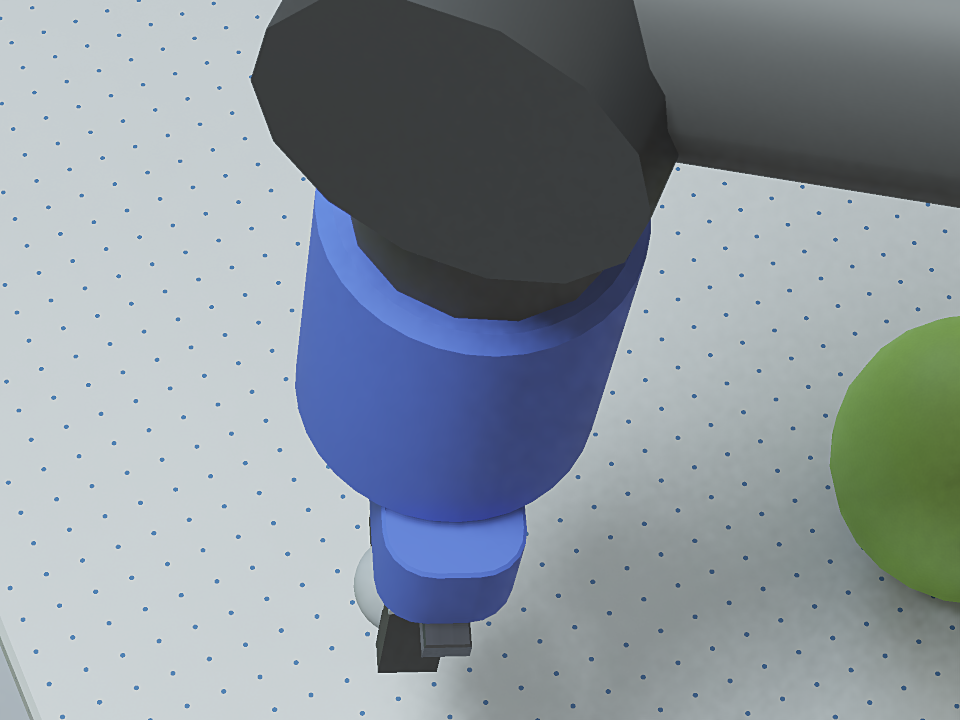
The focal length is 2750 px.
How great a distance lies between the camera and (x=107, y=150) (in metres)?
0.87

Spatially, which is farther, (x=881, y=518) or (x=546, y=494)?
(x=546, y=494)

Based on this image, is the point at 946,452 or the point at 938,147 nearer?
the point at 938,147

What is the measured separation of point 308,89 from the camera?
1.477ft

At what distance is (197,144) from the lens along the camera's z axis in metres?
0.88

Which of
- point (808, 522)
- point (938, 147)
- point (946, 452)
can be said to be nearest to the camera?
point (938, 147)

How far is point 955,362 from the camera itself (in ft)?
2.46

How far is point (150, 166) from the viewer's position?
2.854ft

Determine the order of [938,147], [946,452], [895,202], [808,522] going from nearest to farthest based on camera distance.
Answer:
1. [938,147]
2. [946,452]
3. [808,522]
4. [895,202]

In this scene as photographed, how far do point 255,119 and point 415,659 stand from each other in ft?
0.86

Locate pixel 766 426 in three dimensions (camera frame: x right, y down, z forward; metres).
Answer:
(0.086, 0.020, 0.824)

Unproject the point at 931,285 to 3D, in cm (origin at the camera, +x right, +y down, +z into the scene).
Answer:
(14.0, -2.3, 85.1)

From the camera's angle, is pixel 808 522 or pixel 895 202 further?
pixel 895 202

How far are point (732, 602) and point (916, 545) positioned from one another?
6.6 centimetres

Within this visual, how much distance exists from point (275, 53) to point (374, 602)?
0.829 ft

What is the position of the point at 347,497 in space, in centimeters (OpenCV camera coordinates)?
(-3.9, 4.0, 80.9)

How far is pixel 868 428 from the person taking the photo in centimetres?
75.5

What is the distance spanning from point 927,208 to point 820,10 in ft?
1.50

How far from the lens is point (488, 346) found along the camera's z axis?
0.51 metres

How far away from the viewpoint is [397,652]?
66.7 centimetres

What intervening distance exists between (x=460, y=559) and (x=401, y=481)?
0.02 m

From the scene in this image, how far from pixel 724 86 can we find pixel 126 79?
48.5 centimetres

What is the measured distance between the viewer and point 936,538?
0.74 m
